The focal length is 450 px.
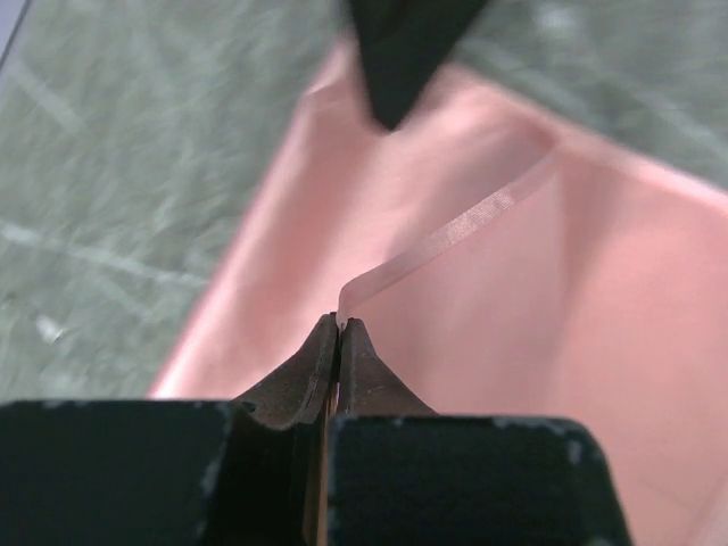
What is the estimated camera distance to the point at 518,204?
0.19 m

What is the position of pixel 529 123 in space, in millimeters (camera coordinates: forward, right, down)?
(195, 74, -67)

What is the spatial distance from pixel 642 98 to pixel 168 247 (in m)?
0.23

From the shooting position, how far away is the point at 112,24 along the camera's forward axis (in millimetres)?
240

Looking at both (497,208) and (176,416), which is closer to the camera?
(176,416)

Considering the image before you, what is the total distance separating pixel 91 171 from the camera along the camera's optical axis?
238 mm

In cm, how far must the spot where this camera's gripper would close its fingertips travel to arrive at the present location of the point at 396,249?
6.4

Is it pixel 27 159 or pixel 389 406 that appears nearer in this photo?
pixel 389 406

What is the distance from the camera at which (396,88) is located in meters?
0.16

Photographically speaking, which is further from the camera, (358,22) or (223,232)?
(223,232)

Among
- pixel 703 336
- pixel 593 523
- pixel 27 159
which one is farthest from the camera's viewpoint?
pixel 27 159

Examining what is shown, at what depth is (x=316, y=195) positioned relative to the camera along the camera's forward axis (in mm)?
210

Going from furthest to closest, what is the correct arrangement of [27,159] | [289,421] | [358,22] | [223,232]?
[27,159]
[223,232]
[358,22]
[289,421]

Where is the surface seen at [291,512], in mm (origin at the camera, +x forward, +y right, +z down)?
(60, -10, 32)

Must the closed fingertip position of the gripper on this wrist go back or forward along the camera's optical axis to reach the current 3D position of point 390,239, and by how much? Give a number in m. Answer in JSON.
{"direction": "forward", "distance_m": 0.054}

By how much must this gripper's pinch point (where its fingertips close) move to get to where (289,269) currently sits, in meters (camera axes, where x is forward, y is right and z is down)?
(0.061, -0.029, -0.021)

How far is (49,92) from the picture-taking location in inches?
9.66

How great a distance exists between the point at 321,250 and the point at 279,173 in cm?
4.0

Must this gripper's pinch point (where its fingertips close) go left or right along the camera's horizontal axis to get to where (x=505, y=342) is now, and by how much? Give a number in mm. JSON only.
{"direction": "right", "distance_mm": 67}

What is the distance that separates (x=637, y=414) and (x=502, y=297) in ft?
0.23

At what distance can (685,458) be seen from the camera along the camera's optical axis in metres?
0.17

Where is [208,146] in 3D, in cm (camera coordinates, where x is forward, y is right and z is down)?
(22.5, -7.8, -6.6)

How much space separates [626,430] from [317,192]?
16.7 cm

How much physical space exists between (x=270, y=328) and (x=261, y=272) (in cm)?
2.7

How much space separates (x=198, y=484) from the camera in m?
0.03

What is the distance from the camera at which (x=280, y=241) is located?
21.1 cm

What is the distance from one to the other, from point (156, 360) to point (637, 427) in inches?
8.73
